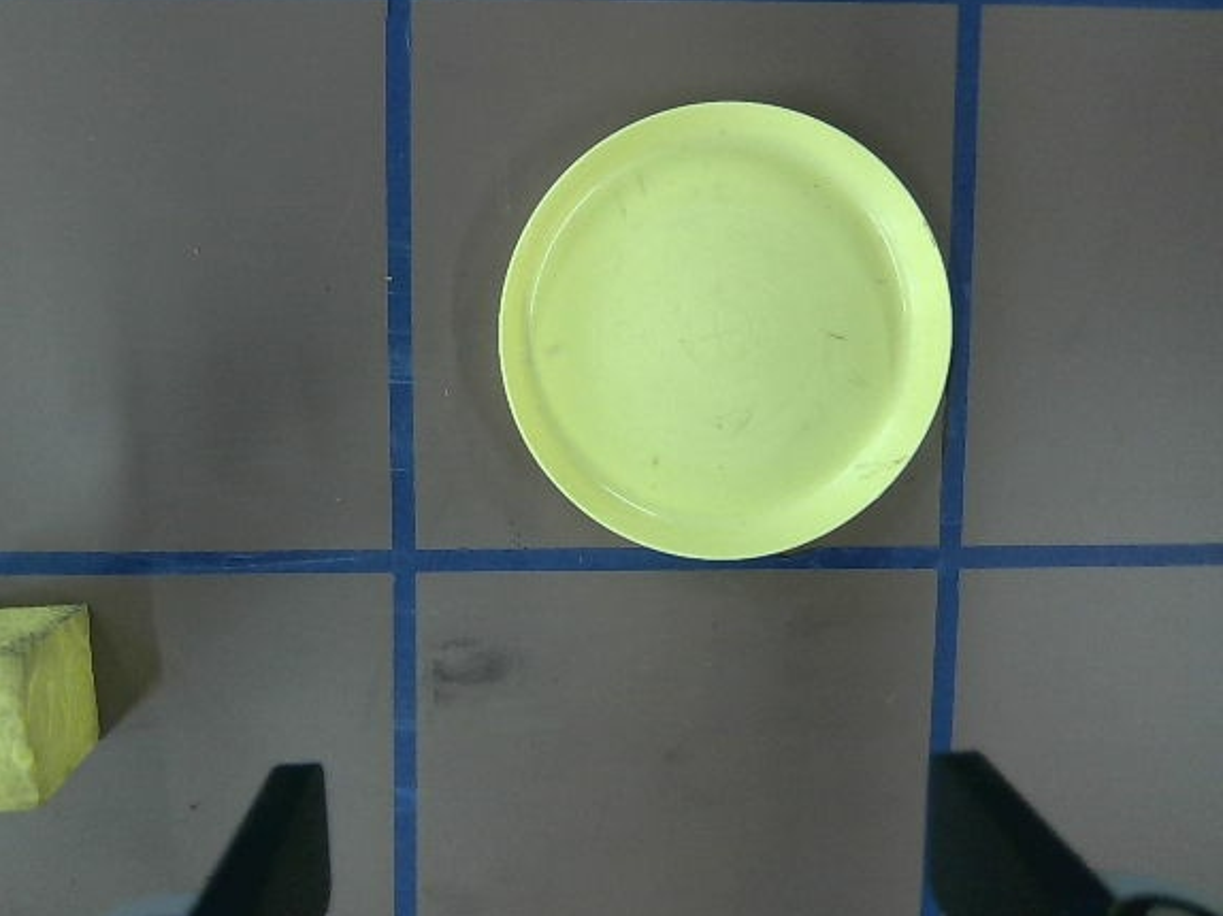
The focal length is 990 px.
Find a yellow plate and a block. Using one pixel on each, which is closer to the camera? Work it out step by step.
Yellow plate: pixel (727, 322), depth ≈ 41.5 cm
Block: pixel (9, 680), depth ≈ 36.3 cm
Comparison: 36.3 < 41.5
Answer: block
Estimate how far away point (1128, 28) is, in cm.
41.2
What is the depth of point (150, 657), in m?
0.425
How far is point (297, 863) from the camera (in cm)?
12.8
